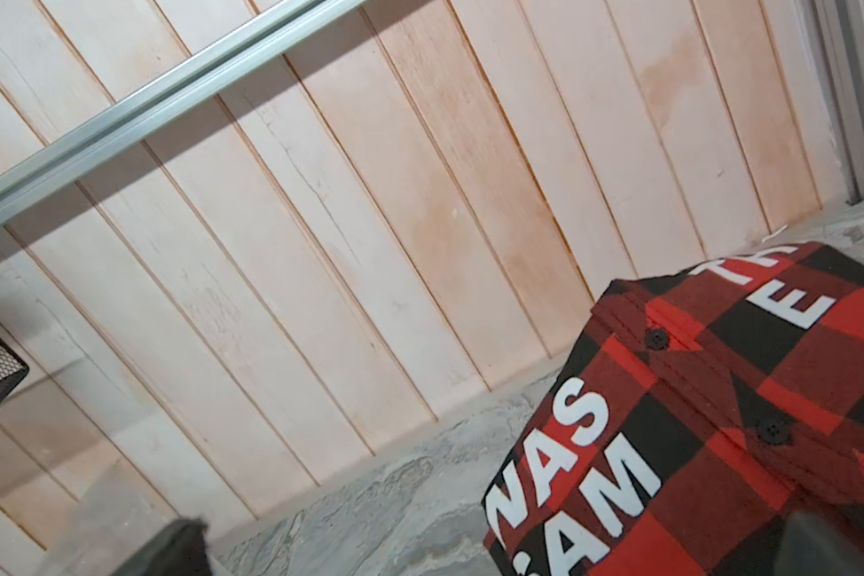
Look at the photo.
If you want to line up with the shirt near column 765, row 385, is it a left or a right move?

My answer: right.

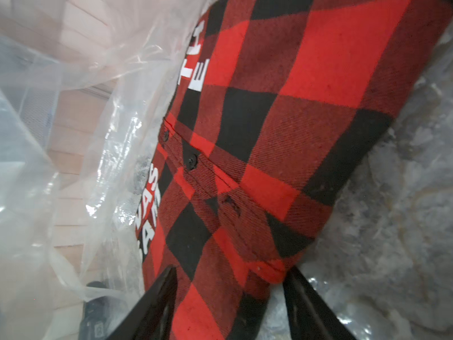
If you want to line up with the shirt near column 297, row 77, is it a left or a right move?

My answer: right.

